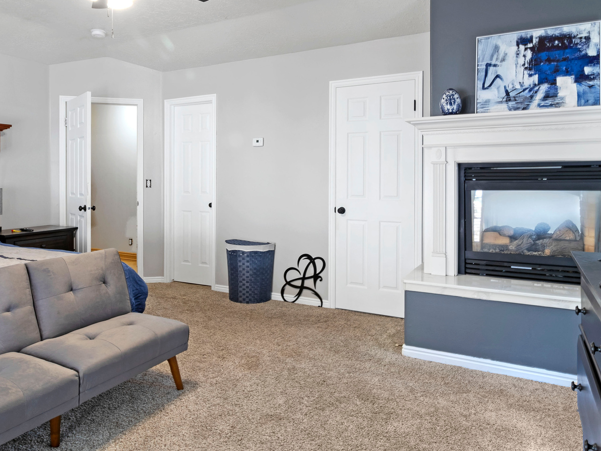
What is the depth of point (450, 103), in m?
3.160
